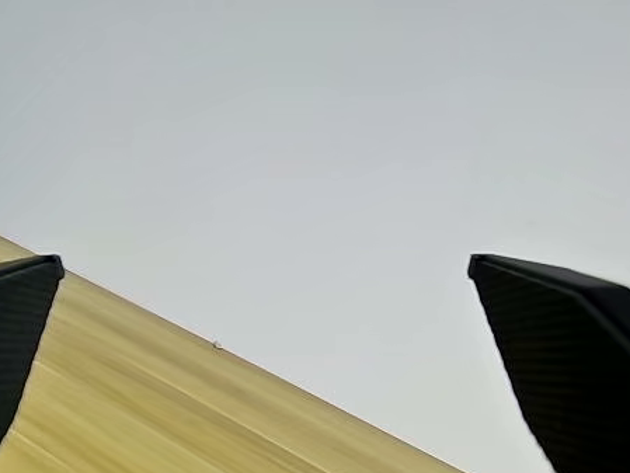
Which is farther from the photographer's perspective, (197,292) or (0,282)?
(197,292)

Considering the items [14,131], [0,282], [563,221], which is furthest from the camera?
[14,131]

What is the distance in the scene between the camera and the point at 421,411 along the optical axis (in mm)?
776

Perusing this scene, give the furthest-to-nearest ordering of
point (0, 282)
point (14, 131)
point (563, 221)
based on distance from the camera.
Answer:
point (14, 131) > point (563, 221) > point (0, 282)

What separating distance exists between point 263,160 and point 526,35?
495 mm

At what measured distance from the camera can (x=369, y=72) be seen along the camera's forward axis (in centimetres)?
78.5

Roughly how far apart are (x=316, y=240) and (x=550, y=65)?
0.484m

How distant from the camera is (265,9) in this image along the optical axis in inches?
32.09

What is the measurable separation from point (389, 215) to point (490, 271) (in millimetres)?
702

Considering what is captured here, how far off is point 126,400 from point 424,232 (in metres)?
0.541

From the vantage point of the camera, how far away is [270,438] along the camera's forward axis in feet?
1.902

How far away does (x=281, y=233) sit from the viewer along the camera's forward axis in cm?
82.5

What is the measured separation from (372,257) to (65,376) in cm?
52.1

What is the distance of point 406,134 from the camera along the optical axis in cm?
77.6

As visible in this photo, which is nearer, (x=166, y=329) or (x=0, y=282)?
(x=0, y=282)

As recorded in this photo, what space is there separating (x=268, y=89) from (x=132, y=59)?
322mm

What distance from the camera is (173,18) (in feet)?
2.801

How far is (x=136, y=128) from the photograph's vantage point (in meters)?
0.882

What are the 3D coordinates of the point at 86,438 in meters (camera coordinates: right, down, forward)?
(-0.234, 0.207, 0.420)

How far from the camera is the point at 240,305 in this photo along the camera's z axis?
0.842 meters

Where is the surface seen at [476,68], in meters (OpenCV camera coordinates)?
(0.273, -0.288, 0.753)

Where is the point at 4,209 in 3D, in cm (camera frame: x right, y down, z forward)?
(-74.7, -6.4, 95.6)

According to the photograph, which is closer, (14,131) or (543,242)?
(543,242)
